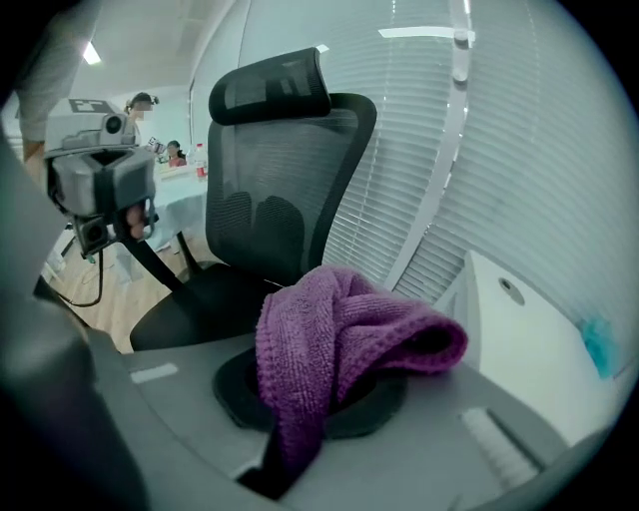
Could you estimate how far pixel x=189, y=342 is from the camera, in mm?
Estimated at 283 mm.
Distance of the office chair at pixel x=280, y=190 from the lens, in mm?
Estimated at 359 mm.
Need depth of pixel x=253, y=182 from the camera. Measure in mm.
Approximately 378 mm.
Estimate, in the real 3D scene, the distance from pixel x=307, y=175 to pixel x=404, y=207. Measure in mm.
Close to 252 mm.
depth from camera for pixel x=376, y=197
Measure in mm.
Looks like 381 mm.
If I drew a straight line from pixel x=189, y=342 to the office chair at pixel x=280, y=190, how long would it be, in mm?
Somewhere around 464 mm.
